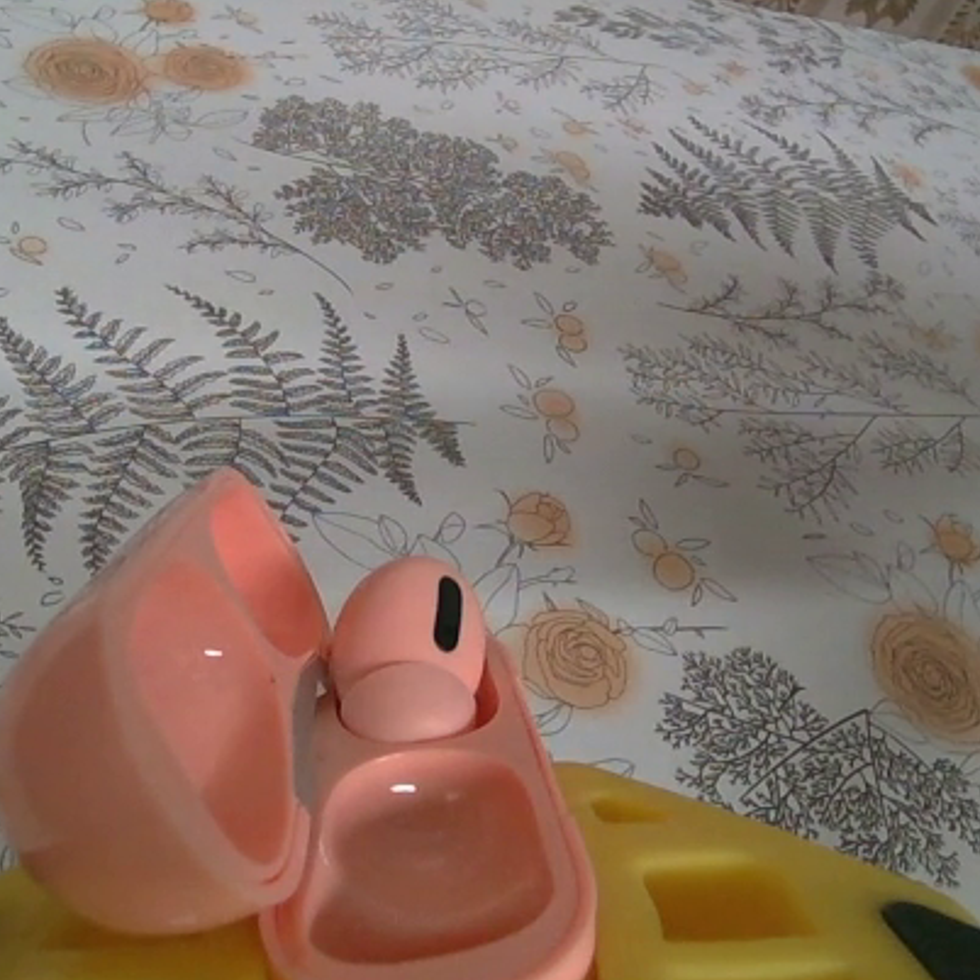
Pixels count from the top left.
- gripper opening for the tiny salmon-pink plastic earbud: 1.5 centimetres.
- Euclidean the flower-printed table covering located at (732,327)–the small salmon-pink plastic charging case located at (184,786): 30.5 centimetres.
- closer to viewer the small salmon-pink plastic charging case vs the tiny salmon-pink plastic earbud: The small salmon-pink plastic charging case.
